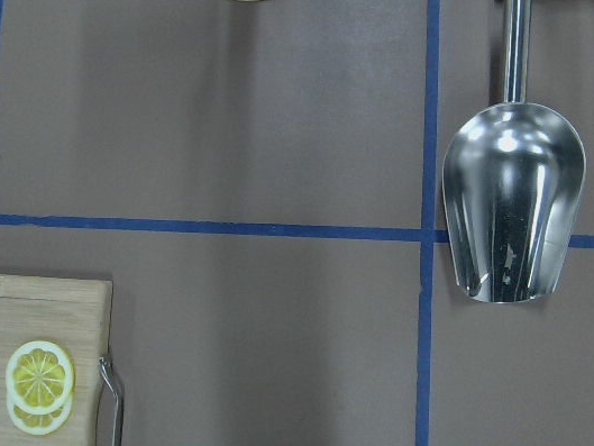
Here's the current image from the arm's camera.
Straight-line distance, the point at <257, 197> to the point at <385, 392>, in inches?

7.4

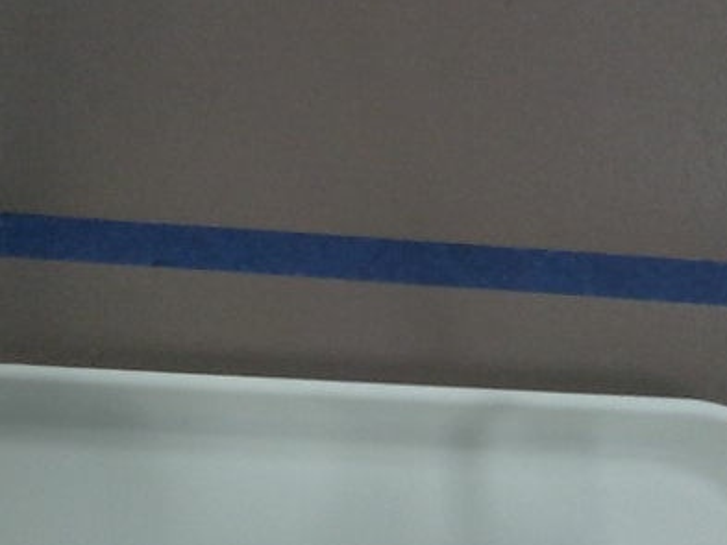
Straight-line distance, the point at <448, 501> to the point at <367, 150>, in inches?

3.1

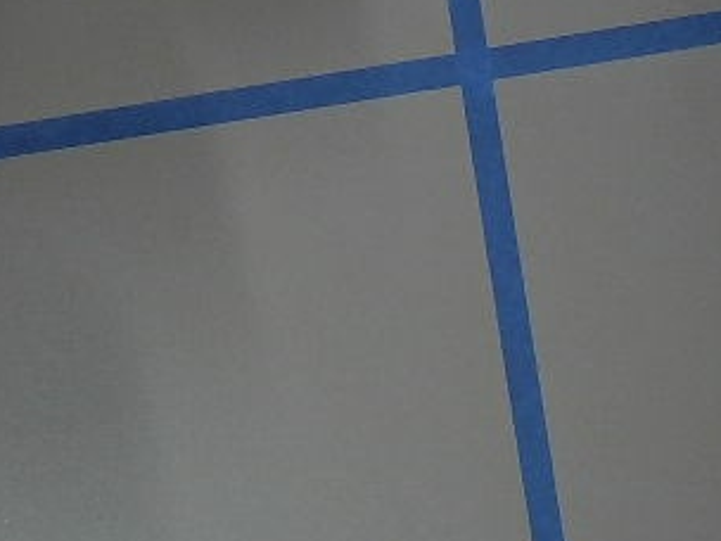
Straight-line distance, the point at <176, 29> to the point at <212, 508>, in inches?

5.9

